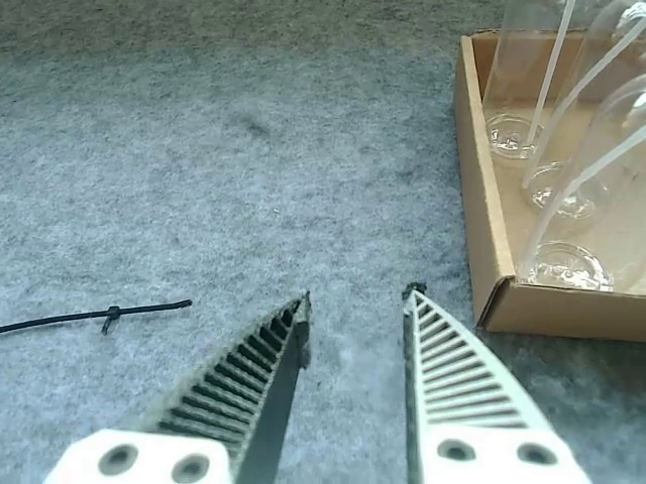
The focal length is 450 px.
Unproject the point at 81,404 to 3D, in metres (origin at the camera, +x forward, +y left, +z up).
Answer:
(0.178, 0.094, -0.063)

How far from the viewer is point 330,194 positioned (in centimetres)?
23.3

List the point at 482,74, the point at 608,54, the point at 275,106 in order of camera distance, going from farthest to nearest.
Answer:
the point at 275,106 > the point at 482,74 > the point at 608,54

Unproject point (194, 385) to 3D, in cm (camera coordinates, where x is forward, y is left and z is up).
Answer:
(9.2, 2.6, -2.9)

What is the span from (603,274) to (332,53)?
0.694 ft

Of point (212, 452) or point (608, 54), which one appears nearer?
point (212, 452)

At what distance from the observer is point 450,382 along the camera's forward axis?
0.297 ft

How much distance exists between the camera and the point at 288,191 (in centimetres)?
23.7

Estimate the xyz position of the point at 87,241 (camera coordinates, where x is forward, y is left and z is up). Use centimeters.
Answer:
(22.6, 11.6, 0.0)

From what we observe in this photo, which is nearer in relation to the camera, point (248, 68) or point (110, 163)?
point (110, 163)

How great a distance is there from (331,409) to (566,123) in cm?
20.0

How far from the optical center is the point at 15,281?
21.4 centimetres

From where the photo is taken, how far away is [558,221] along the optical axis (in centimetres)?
21.2

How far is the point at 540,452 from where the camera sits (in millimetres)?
72

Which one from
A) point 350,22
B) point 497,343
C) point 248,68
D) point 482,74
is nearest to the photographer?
point 497,343

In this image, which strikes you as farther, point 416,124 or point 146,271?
point 416,124

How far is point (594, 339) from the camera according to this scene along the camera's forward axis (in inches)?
7.08

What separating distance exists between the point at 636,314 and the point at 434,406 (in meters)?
0.115

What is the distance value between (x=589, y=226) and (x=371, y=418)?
0.133m

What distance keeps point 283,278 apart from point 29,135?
192 millimetres

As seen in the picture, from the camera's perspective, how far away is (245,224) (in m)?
0.225

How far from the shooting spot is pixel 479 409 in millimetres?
83

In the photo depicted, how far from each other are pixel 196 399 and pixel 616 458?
14.8 cm
